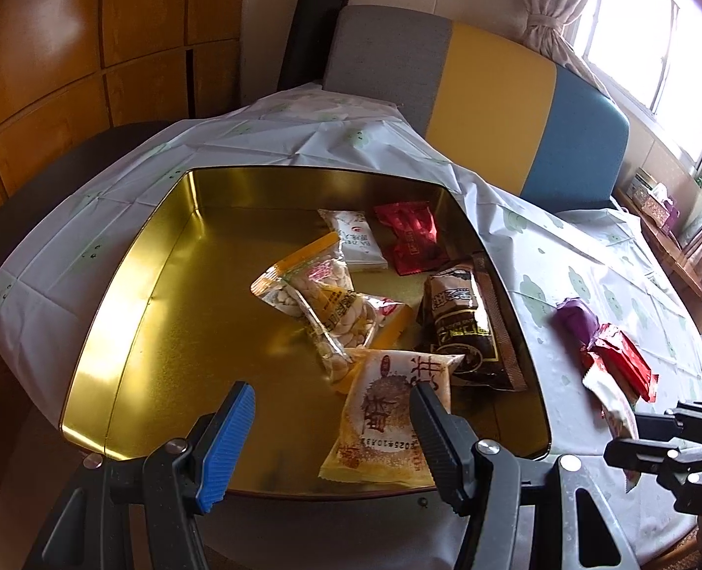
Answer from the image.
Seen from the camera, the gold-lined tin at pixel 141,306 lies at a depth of 199 mm.
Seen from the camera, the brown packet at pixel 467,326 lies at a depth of 186 mm.
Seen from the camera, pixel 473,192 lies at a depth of 412 mm.
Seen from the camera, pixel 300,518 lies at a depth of 132 mm.
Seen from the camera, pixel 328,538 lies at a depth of 125 mm.
